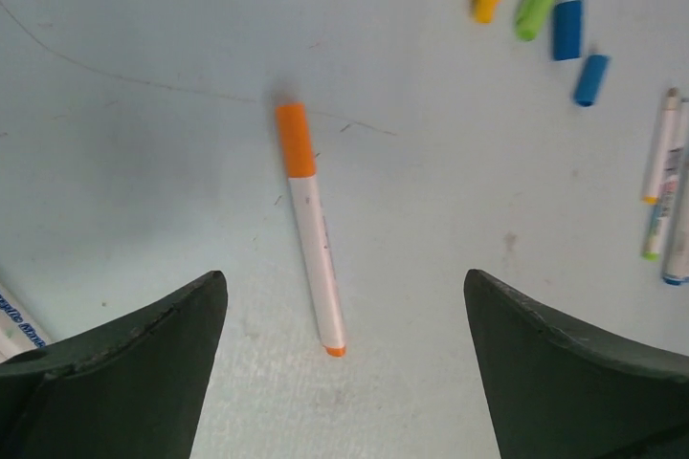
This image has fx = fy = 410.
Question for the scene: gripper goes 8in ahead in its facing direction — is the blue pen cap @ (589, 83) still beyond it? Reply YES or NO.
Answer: NO
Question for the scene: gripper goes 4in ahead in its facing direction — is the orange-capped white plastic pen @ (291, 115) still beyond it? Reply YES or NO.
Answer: NO
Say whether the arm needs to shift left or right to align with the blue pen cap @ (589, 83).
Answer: I'm going with right.
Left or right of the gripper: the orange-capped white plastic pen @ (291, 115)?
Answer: Left, judging by the image.
